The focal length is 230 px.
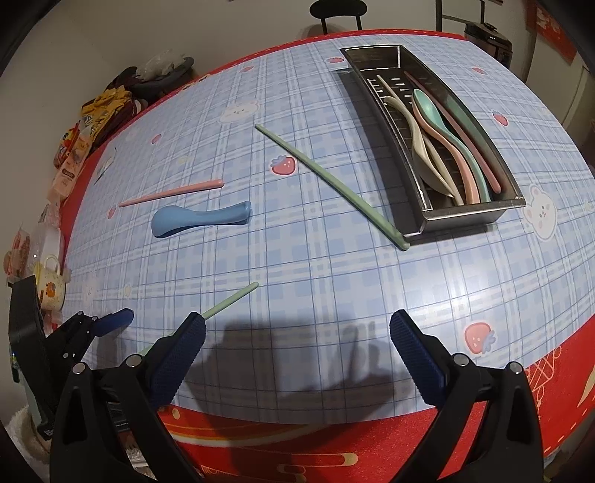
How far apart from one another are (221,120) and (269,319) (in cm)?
28.6

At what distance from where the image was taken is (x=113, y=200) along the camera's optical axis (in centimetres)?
31.7

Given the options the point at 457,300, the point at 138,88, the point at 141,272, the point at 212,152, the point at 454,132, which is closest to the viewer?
the point at 457,300

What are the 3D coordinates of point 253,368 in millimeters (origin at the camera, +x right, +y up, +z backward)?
(-33, -95, -159)

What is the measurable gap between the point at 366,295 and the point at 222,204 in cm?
16.2

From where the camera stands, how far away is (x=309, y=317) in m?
0.163

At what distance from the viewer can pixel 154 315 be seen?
0.201 m

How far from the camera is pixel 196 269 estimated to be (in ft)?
0.673

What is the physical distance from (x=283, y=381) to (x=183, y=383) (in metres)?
0.101

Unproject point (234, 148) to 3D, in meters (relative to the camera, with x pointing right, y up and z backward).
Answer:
(-0.074, 0.120, -0.253)

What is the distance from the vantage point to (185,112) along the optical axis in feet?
1.132

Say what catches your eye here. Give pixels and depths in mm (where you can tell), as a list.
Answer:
- round table (297,268): 178 mm
- chair (338,11)
- blue spoon (196,219): 218 mm
- tray (472,213): 115 mm
- mug (51,286)

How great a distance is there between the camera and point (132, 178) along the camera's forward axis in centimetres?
31.6

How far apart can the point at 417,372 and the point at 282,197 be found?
17.5 centimetres

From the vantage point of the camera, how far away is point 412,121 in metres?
0.176

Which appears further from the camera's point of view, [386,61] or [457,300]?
[386,61]

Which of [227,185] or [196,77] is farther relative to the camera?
[196,77]

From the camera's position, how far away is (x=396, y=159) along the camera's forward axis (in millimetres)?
181
